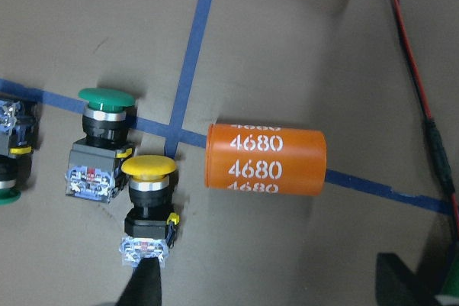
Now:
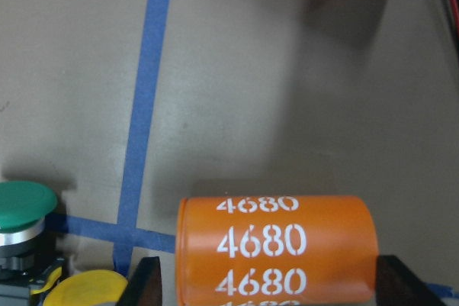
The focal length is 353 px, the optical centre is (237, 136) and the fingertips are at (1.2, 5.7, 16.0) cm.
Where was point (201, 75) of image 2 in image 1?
[233, 29]
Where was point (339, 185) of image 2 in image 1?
[315, 109]
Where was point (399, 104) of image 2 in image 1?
[357, 55]
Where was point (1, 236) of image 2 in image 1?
[102, 114]
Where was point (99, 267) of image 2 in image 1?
[154, 153]
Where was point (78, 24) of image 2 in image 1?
out of view
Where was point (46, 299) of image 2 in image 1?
[124, 163]
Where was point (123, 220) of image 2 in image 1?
[173, 122]
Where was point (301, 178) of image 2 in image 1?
[291, 103]
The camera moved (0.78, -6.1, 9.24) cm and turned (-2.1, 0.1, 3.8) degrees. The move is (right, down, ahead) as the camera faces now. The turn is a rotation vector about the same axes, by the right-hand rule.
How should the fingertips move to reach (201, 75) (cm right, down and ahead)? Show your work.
Match in image 1: (233, 29)
Lens distortion: small
Without the rotation = (233, 29) rotated by (2.1, -0.1, -3.8) degrees = (225, 15)
Parallax in y = 15 - 75 = -60 px
Pixels from centre = 15 - 136 = -121 px
Depth = (focal length × move down - pixels from centre × move ahead) / parallax = (353 × (-6.1) - (-121) × 9.24) / (-60) = (-2153.3 - (-1118.04)) / (-60) = -1035.26 / (-60) = 17.3 cm
Right of the camera = (x - centre x) × depth / focal length = (201 - 237) × 17.3 / 353 = -1.8 cm
Down from the camera = (y - centre y) × depth / focal length = (75 - 136) × 17.3 / 353 = -3.0 cm
Offset = (right, down, depth) - fingertips = (-1.8, -3.0, 17.3) - (1.2, 5.7, 16.0) = (-3.0, -8.7, 1.3) cm
Between the fingers? no
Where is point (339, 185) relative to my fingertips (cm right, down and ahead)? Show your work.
Match in image 1: (315, 109)
Lens distortion: small
Without the rotation = (315, 109) rotated by (2.1, -0.1, -3.8) degrees = (312, 91)
Parallax in y = 91 - 185 = -94 px
Pixels from centre = 91 - 136 = -45 px
Depth = (focal length × move down - pixels from centre × move ahead) / parallax = (353 × (-6.1) - (-45) × 9.24) / (-94) = (-2153.3 - (-415.8)) / (-94) = -1737.5 / (-94) = 18.5 cm
Right of the camera = (x - centre x) × depth / focal length = (339 - 237) × 18.5 / 353 = 5.3 cm
Down from the camera = (y - centre y) × depth / focal length = (185 - 136) × 18.5 / 353 = 2.6 cm
Offset = (right, down, depth) - fingertips = (5.3, 2.6, 18.5) - (1.2, 5.7, 16.0) = (4.1, -3.1, 2.5) cm
Between the fingers? no
